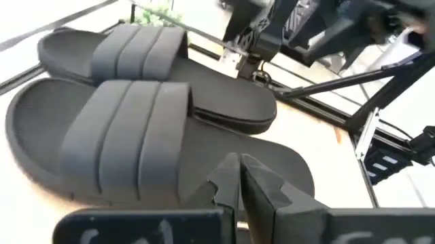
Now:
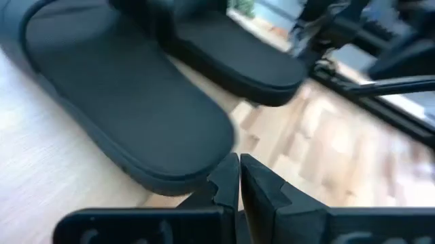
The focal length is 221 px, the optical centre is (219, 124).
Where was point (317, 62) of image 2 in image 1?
[254, 73]
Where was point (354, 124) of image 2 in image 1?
[292, 123]
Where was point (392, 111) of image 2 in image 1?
[318, 107]
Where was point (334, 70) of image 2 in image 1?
[268, 78]
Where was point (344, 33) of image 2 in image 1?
[271, 48]
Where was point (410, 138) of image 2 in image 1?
[334, 126]
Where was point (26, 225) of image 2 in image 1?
out of view
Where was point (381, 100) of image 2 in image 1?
[308, 99]
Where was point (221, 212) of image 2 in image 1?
on the gripper
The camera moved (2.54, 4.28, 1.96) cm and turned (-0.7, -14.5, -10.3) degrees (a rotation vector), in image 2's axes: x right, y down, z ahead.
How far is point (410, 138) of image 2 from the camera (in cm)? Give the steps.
Same point in image 1: (334, 126)
Lens distortion: small
With the camera's turn undone = (334, 126) rotated by (0.7, 14.5, 10.3) degrees = (415, 154)
Parallax in y = 154 - 138 = 16 px
Pixels from centre = 154 - 124 = 30 px
Depth = (focal length × move down - pixels from centre × move ahead) / parallax = (221 × 4.28 - 30 × 1.96) / 16 = (945.88 - 58.8) / 16 = 887.08 / 16 = 55.4 cm
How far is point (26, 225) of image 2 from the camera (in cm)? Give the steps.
Same point in image 1: out of view, so can't triangulate
Depth ≈ 24.1 cm
